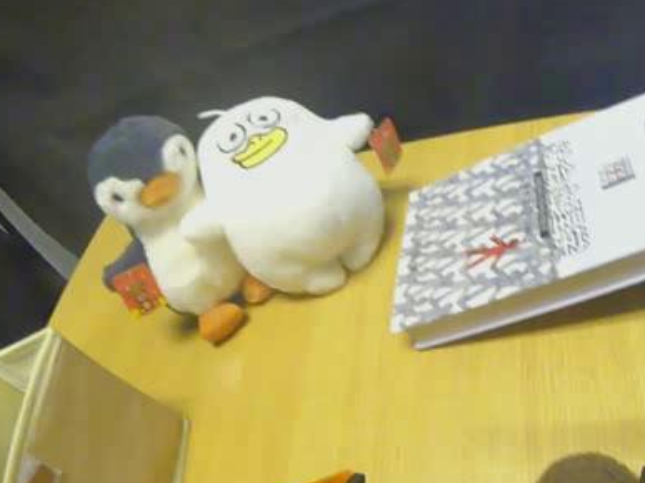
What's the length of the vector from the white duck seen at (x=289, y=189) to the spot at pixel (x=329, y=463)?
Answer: 10 in.
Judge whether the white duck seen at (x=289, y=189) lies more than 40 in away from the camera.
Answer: No.
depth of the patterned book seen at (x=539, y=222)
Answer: 15 in.
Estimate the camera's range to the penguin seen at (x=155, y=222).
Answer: 19 in.
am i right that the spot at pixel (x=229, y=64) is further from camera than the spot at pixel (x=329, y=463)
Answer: Yes.
